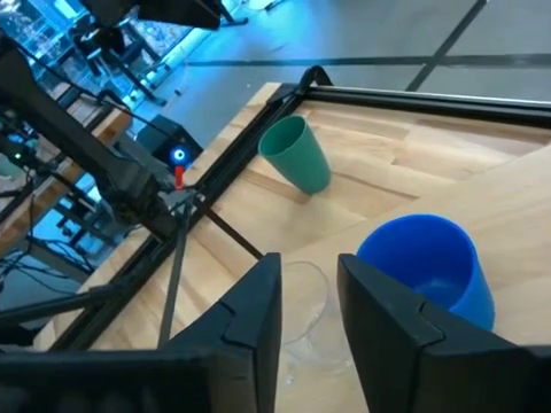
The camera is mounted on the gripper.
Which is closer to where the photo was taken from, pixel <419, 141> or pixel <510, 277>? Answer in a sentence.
Out of pixel <419, 141> and pixel <510, 277>, closest to the camera is pixel <510, 277>.
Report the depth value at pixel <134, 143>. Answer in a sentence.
Seen from the camera, pixel <134, 143> lies at a depth of 1710 millimetres.
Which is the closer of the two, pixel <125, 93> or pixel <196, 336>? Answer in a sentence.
Looking at pixel <125, 93> and pixel <196, 336>, what sits nearer the lens is pixel <196, 336>.
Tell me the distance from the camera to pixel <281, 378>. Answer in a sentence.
The depth of pixel <281, 378> is 363 millimetres.
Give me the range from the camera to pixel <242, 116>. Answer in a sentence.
By my estimate, pixel <242, 116> is 858 millimetres from the camera.
